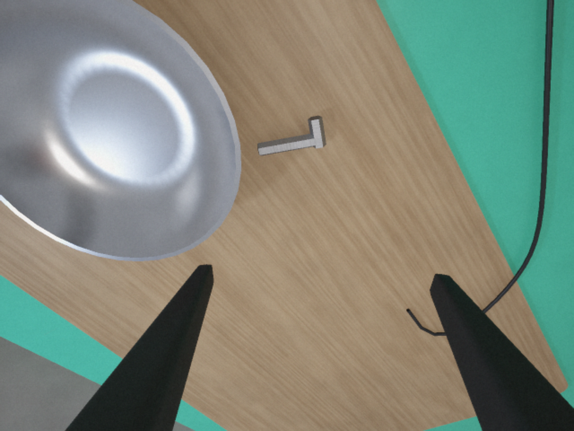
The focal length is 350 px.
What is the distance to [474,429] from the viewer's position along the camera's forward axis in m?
0.391

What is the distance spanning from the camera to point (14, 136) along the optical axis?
0.208 metres

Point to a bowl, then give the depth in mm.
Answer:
[111, 129], 216 mm

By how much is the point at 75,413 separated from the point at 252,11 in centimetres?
56.1

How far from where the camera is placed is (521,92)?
199mm

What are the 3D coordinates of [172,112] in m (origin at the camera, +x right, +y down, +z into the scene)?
(-0.068, -0.061, 0.208)

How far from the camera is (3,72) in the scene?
0.187 metres

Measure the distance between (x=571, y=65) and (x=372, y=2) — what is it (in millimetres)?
115

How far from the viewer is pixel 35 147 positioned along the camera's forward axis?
216 mm

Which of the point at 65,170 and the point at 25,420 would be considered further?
the point at 25,420

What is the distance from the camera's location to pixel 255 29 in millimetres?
186

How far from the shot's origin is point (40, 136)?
21.6 cm

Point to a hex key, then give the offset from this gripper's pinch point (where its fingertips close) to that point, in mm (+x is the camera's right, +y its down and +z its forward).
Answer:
(297, 141), offset (-5, -65, 95)

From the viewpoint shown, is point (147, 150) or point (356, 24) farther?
point (147, 150)

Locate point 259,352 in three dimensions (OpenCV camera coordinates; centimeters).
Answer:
(-2.6, 13.0, 33.2)

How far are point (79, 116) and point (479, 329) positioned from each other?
0.232 metres

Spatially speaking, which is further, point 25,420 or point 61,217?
point 25,420

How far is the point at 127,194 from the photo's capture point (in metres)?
0.239

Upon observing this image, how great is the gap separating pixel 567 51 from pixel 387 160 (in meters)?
0.106
